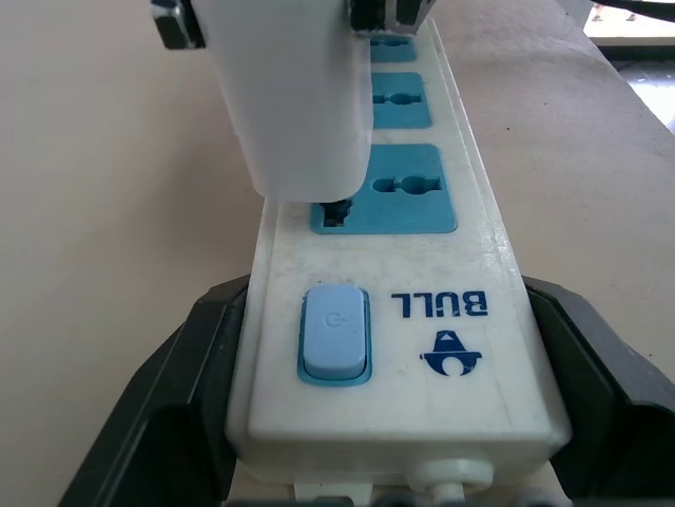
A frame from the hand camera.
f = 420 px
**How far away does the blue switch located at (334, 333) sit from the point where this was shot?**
7.2 centimeters.

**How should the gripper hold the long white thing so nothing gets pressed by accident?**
by its sides, clear of the button

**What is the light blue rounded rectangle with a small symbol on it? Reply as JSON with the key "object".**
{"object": "power switch"}

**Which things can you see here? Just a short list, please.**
power strip, white plug or adapter, black gripper fingers, pale tabletop

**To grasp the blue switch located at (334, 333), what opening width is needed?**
1.3 centimeters.

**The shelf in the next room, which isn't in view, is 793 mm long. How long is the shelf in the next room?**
The shelf in the next room is 793 mm long.

